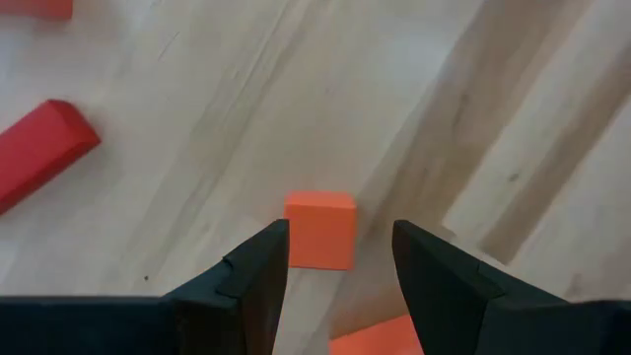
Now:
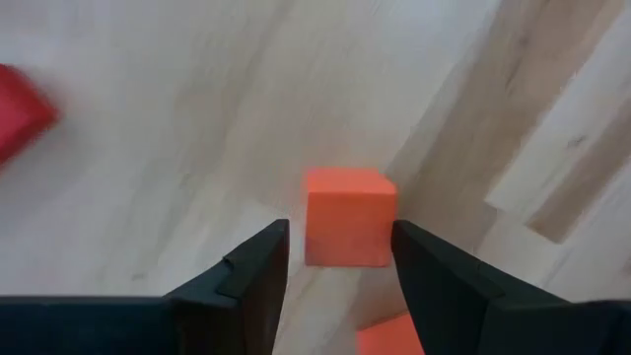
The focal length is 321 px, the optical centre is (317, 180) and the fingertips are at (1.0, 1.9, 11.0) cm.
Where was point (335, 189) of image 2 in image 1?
[309, 203]
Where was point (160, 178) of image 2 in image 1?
[170, 195]
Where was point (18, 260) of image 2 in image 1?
[45, 260]
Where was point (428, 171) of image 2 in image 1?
[392, 198]
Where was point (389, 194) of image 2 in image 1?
[353, 209]
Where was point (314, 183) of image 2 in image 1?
[294, 198]
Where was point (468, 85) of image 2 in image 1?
[423, 128]
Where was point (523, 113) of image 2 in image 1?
[468, 153]
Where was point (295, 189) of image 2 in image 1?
[277, 207]
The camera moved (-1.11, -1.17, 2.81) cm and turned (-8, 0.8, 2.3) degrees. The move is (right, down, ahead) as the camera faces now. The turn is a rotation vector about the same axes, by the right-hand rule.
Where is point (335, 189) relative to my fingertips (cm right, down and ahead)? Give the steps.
Match in image 1: (309, 203)
Lens distortion: small
With the camera's turn undone = (309, 203) rotated by (8, -0.8, -2.3) degrees = (305, 159)
Disparity in x = 305 − 335 = -30 px
Pixels from centre = 305 − 317 = -12 px
Depth = (focal length × move right − pixels from centre × move ahead) / disparity = (321 × (-1.11) − (-12) × 2.81) / (-30) = (-356.31 − (-33.72)) / (-30) = -322.59 / (-30) = 10.8 cm
Right of the camera = (x − centre x) × depth / focal length = (335 − 317) × 10.8 / 321 = 0.6 cm
Down from the camera = (y − centre y) × depth / focal length = (189 − 180) × 10.8 / 321 = 0.3 cm
From the fingertips = (right, down, depth) − fingertips = (0.6, 0.3, 10.8) − (1.0, 1.9, 11.0) = (-0.4, -1.6, -0.2) cm
Between the fingers? maybe
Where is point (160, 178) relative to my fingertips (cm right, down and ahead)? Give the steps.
Match in image 1: (170, 195)
Lens distortion: small
With the camera's turn undone = (170, 195) rotated by (8, -0.8, -2.3) degrees = (164, 156)
Disparity in y = 156 − 178 = -22 px
Pixels from centre = 156 − 180 = -24 px
Depth = (focal length × move down − pixels from centre × move ahead) / disparity = (321 × (-1.17) − (-24) × 2.81) / (-22) = (-375.57 − (-67.44)) / (-22) = -308.13 / (-22) = 14.0 cm
Right of the camera = (x − centre x) × depth / focal length = (160 − 317) × 14.0 / 321 = -6.8 cm
Down from the camera = (y − centre y) × depth / focal length = (178 − 180) × 14.0 / 321 = -0.1 cm
From the fingertips = (right, down, depth) − fingertips = (-6.8, -0.1, 14.0) − (1.0, 1.9, 11.0) = (-7.8, -2.0, 3.0) cm
Between the fingers? no
